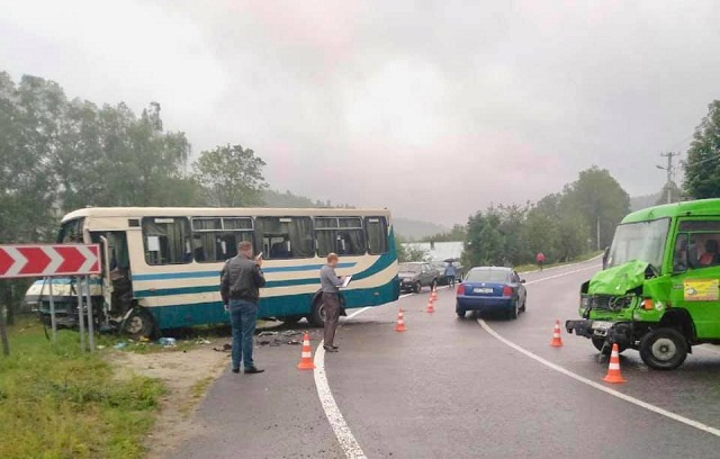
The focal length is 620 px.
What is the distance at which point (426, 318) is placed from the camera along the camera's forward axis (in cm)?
1895

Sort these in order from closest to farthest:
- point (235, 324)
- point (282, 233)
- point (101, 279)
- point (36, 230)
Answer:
point (235, 324)
point (101, 279)
point (282, 233)
point (36, 230)

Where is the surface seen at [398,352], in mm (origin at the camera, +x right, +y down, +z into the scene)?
(754, 2392, 11977)

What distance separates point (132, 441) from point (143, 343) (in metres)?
7.26

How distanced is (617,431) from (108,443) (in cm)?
507

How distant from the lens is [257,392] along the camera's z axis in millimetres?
8344

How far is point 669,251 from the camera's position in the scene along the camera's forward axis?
33.8ft

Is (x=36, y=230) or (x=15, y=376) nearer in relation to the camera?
(x=15, y=376)

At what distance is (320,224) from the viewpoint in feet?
55.5

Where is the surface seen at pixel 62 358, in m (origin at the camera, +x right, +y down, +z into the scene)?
(-4.82, 2.09, 10.00)

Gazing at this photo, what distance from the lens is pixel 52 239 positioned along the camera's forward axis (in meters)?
42.4

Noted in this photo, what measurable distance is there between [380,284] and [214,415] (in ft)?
36.4

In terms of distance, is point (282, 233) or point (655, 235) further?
point (282, 233)

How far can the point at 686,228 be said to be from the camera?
10352mm

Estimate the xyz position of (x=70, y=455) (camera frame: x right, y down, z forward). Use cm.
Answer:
(-252, 197, 538)

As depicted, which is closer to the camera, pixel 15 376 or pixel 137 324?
pixel 15 376

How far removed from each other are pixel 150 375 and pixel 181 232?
18.7 ft

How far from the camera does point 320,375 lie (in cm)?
953

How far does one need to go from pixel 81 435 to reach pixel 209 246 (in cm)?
927

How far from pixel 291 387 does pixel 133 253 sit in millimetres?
6704

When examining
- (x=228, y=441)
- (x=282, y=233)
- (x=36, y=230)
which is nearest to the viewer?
(x=228, y=441)

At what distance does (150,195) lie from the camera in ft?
152

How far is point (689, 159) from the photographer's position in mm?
28000
